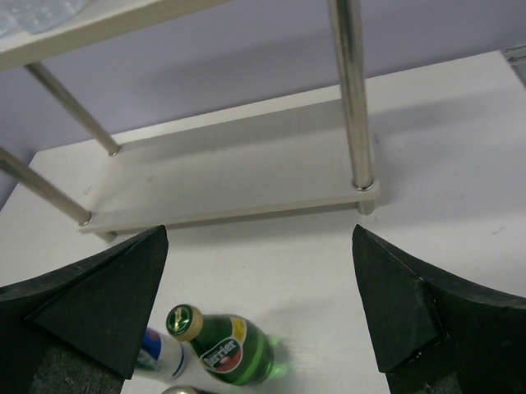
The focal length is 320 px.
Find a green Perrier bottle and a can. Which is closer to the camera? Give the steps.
Green Perrier bottle: at (234, 350), depth ≈ 30.6 cm
Can: at (161, 360), depth ≈ 37.8 cm
Compare the depths: 30.6 < 37.8
Closer to the camera: green Perrier bottle
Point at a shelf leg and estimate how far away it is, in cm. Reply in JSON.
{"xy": [39, 71], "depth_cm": 49.7}
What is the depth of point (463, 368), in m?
0.07
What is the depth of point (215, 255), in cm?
51.0
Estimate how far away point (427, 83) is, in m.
0.59
